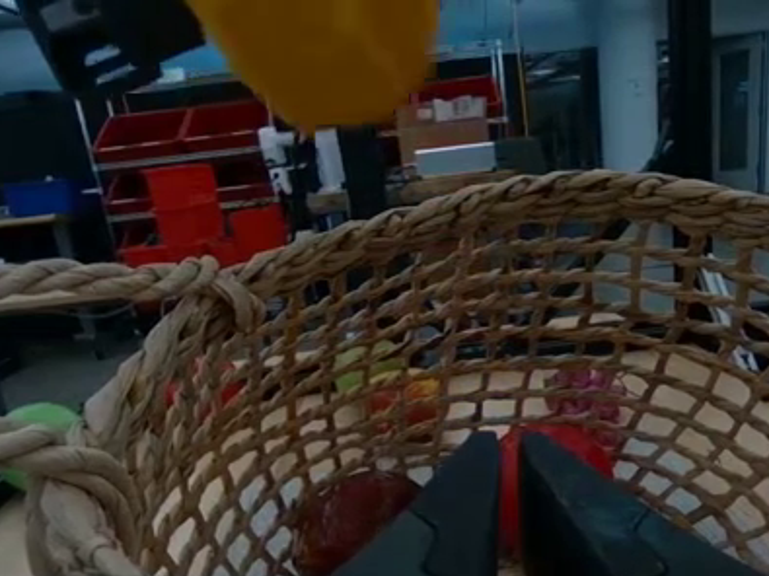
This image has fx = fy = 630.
Query: What is the distance between the camera and the red fruit at (359, 504)? Round it.
Result: Somewhere near 27 centimetres.
Query: how far left right up down to get on the red fruit at (359, 504)
Round it.
Result: Just 5 centimetres to the left and 10 centimetres down.
